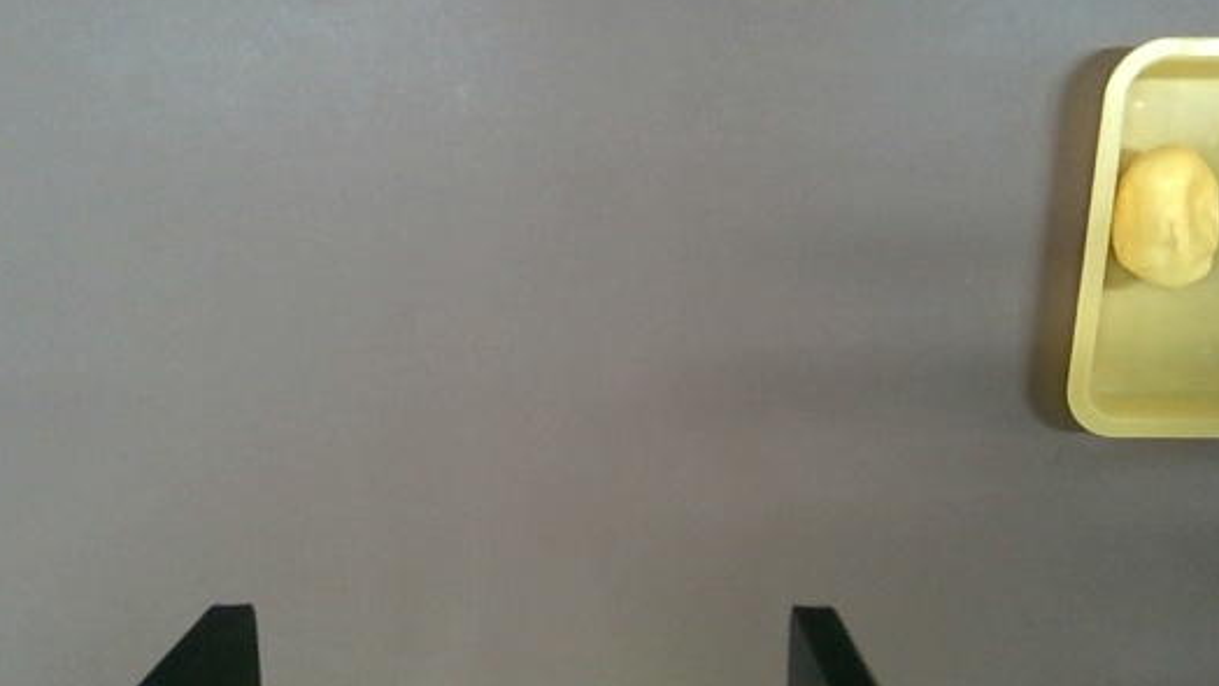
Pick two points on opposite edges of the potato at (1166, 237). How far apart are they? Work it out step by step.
Real size ~ 8.9 cm
Edge pixels: (1166, 147), (1166, 287)
Size in the image = 287 - 147 = 140 px
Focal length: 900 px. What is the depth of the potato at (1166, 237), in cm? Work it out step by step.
Distance = focal length * real size / size in the image = 900 * 8.9 / 140 = 57.2 cm
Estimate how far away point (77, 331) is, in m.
0.659
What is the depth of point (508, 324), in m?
0.640
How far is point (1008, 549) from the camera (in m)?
0.657
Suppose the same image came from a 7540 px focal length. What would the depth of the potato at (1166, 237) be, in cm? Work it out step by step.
Distance = focal length * real size / size in the image = 7540 * 8.9 / 140 = 479.3 cm
